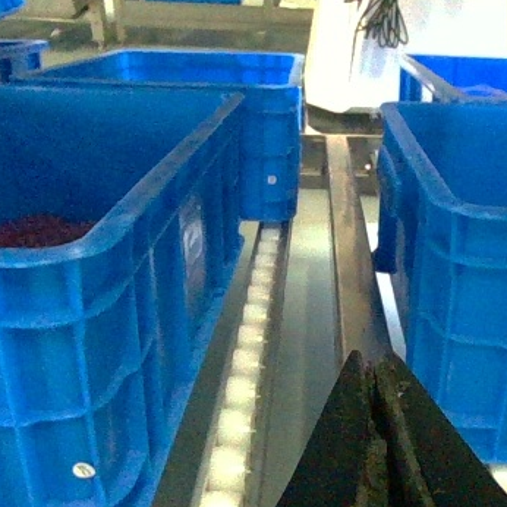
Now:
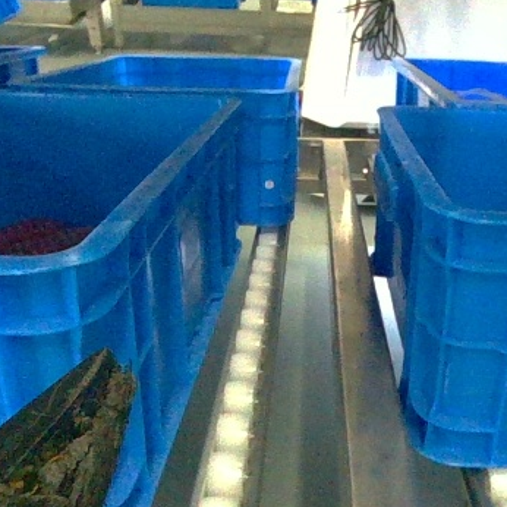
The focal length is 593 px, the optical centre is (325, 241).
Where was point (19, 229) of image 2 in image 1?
[22, 223]
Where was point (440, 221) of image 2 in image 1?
[444, 217]
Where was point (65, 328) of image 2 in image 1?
[68, 322]
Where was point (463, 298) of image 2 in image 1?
[467, 294]
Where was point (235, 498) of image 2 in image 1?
[237, 493]
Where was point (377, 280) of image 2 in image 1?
[379, 276]
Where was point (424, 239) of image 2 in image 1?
[428, 235]
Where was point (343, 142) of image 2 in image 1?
[346, 138]
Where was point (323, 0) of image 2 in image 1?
out of view
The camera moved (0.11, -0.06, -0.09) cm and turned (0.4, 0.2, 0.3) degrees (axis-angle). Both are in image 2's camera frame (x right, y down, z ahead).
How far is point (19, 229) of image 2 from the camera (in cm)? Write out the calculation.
Same point in image 1: (22, 223)
Lens distortion: small
Without the rotation = (22, 223) rotated by (-0.4, -0.2, -0.3) degrees = (19, 229)
Shift in x = 19 − 19 = 0 px, too small to triangulate
Depth by eye ≈ 62.5 cm
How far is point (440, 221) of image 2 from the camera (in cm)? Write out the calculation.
Same point in image 1: (444, 217)
Lens distortion: small
Without the rotation = (444, 217) rotated by (-0.4, -0.2, -0.3) degrees = (442, 221)
Shift in x = 442 − 440 = 2 px, too small to triangulate
Depth by eye ≈ 30.9 cm
